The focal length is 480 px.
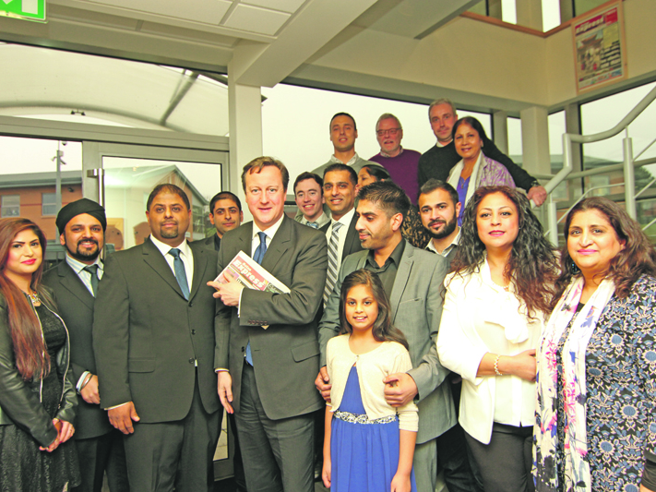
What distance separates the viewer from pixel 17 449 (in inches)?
79.7

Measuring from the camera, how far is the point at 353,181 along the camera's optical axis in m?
3.08

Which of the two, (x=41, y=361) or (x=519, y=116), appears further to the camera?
(x=519, y=116)

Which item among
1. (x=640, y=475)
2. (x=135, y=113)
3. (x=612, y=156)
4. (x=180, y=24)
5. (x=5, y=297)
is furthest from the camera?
(x=612, y=156)

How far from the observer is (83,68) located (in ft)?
13.4

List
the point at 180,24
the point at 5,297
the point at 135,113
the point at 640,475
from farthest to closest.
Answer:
1. the point at 135,113
2. the point at 180,24
3. the point at 5,297
4. the point at 640,475

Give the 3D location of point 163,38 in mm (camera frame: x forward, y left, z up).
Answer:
(4003, 1347, 1704)

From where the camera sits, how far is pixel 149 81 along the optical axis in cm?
434

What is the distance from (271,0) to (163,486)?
281 cm

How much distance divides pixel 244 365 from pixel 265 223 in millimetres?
673

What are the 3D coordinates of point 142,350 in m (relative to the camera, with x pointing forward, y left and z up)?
(2.30, 0.87, -0.49)

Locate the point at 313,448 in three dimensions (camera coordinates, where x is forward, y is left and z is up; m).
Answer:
(2.30, 0.07, -0.96)

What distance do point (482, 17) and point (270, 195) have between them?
15.5ft

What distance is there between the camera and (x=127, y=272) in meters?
2.36

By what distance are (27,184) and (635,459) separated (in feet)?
13.9

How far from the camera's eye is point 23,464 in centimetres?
203

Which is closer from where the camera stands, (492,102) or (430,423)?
(430,423)

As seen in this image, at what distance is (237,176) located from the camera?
14.4ft

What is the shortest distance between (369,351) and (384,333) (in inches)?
4.0

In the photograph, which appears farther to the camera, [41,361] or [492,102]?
[492,102]

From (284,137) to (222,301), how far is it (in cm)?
295

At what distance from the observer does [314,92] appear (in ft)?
16.6

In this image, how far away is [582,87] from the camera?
572cm
